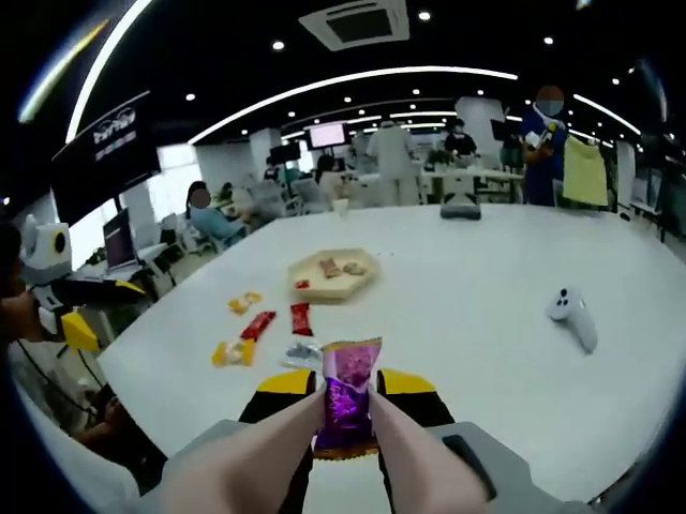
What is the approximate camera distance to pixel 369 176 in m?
2.953

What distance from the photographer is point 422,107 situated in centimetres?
497.4

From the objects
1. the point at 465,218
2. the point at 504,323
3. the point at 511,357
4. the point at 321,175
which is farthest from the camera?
the point at 321,175

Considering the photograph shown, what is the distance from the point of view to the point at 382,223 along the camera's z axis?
86.9 cm

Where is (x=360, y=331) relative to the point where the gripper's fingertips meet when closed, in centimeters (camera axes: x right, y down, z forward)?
(1.1, 5.1, 22.5)

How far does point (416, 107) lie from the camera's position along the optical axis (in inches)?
197.09

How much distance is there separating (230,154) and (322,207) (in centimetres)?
475.7

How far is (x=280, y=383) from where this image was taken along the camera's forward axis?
0.086 meters

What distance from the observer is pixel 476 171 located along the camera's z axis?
2585mm

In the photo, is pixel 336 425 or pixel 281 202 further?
pixel 281 202

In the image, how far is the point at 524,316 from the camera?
11.39 inches

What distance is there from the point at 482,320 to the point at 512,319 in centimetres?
5.7

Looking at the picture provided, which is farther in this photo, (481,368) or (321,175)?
(321,175)

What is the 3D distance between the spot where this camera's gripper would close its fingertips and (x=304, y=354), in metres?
0.207

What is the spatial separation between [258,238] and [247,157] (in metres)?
6.119

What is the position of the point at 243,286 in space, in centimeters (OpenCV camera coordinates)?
(-27.7, 5.7, 56.5)

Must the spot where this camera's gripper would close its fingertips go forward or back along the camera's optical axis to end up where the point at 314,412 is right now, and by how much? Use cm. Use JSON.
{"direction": "back", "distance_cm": 4.7}

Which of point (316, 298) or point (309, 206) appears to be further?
point (309, 206)

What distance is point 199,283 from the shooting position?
0.641m

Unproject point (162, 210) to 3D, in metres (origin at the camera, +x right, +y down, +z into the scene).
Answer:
(-3.976, -1.184, 3.595)

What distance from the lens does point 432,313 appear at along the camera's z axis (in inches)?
14.09

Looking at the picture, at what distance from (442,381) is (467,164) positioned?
3.823 meters

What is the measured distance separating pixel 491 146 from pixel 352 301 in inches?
220.54

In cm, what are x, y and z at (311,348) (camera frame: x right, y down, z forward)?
(-5.2, 12.3, 31.6)

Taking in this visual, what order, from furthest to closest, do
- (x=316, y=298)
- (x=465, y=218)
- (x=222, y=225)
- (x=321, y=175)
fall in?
1. (x=321, y=175)
2. (x=222, y=225)
3. (x=465, y=218)
4. (x=316, y=298)

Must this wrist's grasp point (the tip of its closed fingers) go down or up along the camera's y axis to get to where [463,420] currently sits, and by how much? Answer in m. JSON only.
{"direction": "down", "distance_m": 0.114}
